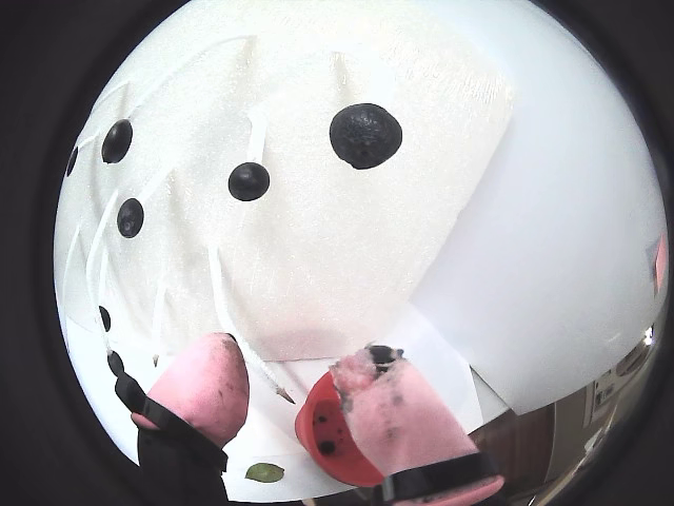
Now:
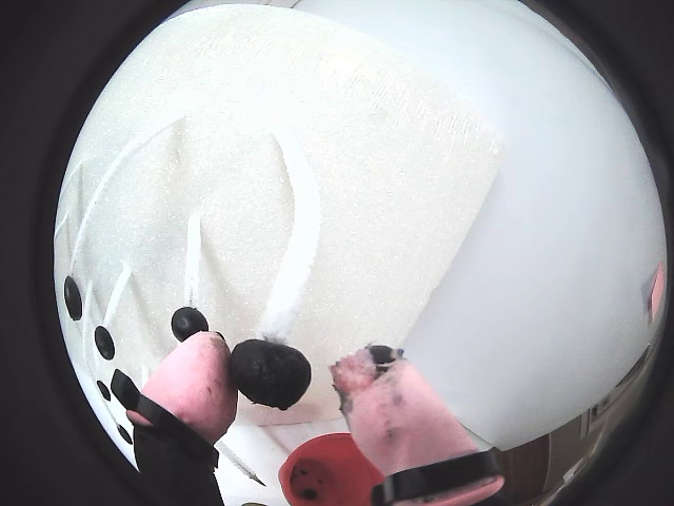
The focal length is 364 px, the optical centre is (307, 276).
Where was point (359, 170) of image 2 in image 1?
[425, 34]
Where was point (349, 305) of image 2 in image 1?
[409, 171]
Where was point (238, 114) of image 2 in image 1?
out of view
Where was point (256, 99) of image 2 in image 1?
out of view
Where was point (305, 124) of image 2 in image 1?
out of view
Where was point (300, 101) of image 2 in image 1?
out of view
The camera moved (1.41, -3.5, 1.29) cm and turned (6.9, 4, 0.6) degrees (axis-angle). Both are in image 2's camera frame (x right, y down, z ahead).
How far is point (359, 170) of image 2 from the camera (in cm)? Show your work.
Same point in image 1: (425, 34)
Lens distortion: small
Corrected for the turn = (425, 34) rotated by (-6.9, -4, -0.6) degrees = (389, 96)
Disparity in y = 96 − 170 = -74 px
Pixels from centre = 96 − 276 = -180 px
Depth = (focal length × move down − pixels from centre × move ahead) / disparity = (364 × (-3.5) − (-180) × 1.29) / (-74) = (-1274 − (-232.2)) / (-74) = -1041.8 / (-74) = 14.1 cm
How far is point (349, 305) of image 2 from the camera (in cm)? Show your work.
Same point in image 1: (409, 171)
Lens distortion: small
Corrected for the turn = (409, 171) rotated by (-6.9, -4, -0.6) degrees = (379, 218)
Disparity in y = 218 − 305 = -87 px
Pixels from centre = 218 − 276 = -58 px
Depth = (focal length × move down − pixels from centre × move ahead) / disparity = (364 × (-3.5) − (-58) × 1.29) / (-87) = (-1274 − (-74.82)) / (-87) = -1199.18 / (-87) = 13.8 cm
